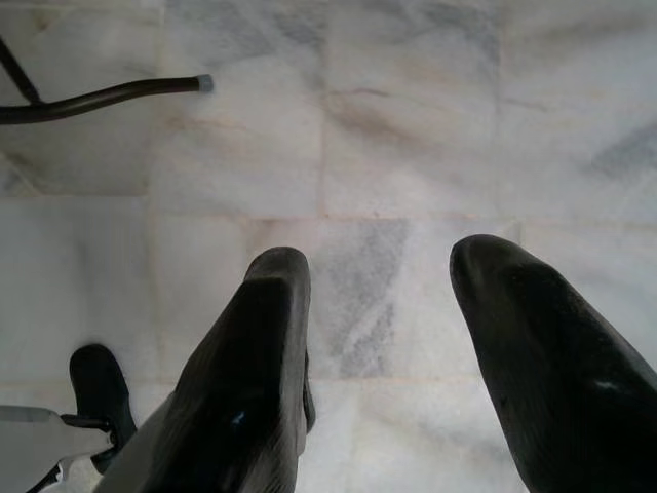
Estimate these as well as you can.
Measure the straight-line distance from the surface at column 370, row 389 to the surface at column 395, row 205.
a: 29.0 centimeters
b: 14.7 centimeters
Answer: a
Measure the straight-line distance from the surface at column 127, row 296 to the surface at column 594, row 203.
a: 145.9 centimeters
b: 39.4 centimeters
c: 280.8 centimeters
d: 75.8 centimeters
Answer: d
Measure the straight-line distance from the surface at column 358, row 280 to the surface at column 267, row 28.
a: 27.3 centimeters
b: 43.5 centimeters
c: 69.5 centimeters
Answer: b
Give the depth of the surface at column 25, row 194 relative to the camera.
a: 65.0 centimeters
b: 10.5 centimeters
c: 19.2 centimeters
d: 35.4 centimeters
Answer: a
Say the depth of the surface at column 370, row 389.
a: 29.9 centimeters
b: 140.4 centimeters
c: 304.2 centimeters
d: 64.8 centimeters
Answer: d
